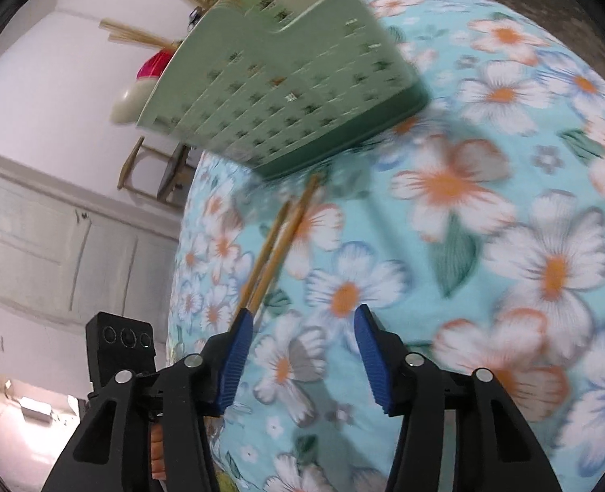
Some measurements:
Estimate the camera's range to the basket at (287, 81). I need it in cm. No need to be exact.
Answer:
about 14 cm
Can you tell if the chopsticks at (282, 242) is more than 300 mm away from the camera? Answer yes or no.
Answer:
no
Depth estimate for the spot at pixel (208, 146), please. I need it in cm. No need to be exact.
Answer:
about 21 cm
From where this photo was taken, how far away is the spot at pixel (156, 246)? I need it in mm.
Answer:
about 1643 mm
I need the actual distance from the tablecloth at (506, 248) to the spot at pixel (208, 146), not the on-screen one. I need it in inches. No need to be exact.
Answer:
about 9 in
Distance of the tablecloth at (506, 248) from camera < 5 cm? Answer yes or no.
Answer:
no
